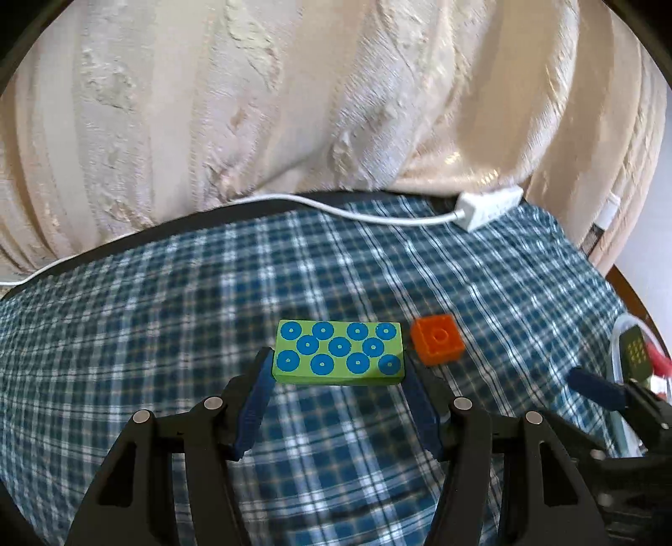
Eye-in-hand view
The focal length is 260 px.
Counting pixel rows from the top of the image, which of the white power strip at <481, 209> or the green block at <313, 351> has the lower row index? the white power strip
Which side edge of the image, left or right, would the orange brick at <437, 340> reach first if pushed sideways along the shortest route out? right
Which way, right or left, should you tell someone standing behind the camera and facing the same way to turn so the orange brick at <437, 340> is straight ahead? right
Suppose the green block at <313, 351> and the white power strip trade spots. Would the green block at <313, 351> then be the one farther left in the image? no
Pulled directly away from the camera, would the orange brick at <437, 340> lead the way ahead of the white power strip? no
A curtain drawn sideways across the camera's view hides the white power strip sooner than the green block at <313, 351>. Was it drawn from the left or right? right
